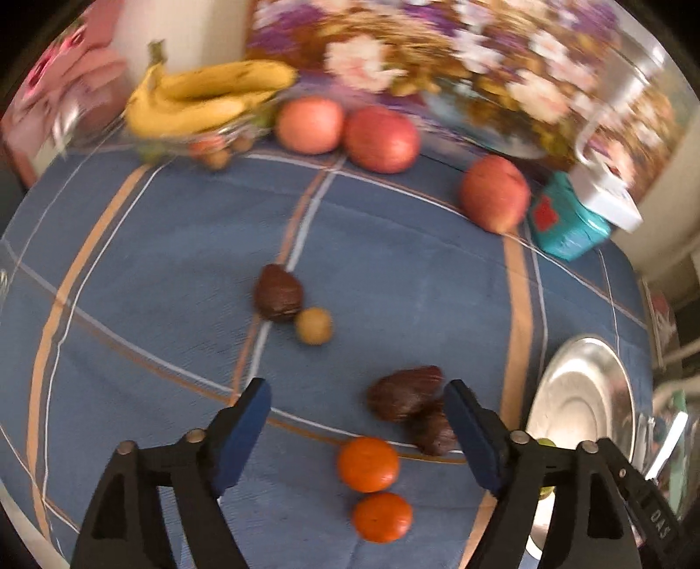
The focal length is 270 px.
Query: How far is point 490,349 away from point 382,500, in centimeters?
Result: 14.3 cm
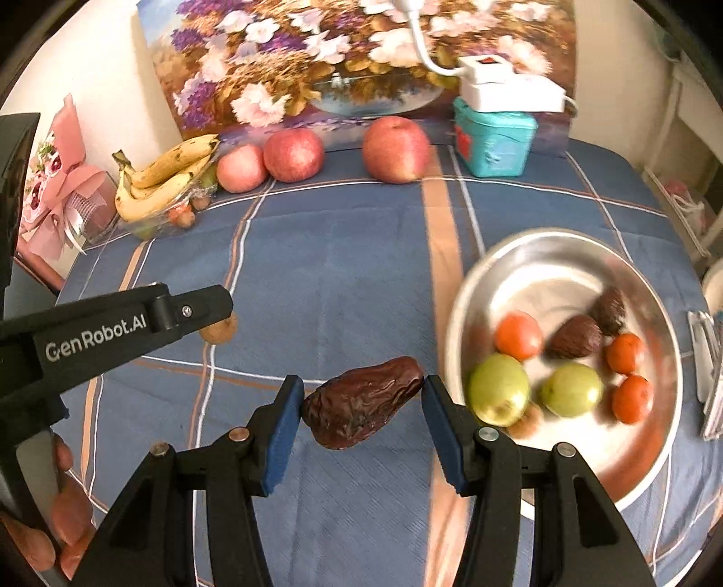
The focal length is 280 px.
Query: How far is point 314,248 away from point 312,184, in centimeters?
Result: 10.9 cm
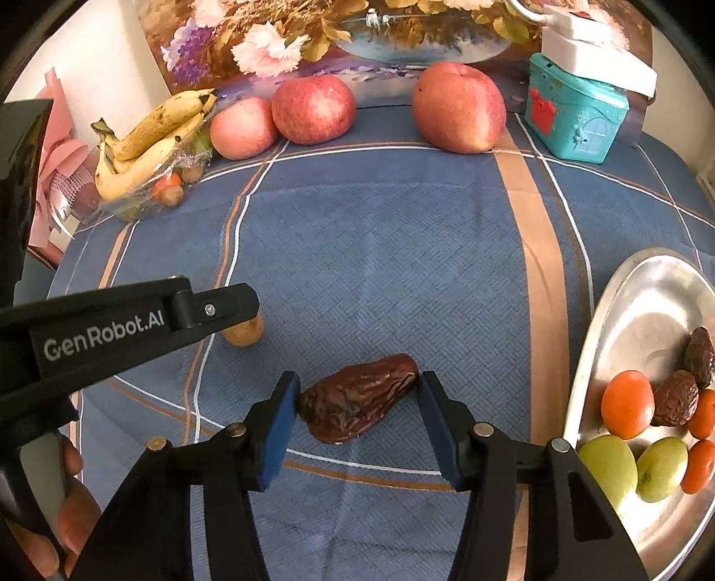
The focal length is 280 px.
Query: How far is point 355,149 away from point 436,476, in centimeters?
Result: 23.6 cm
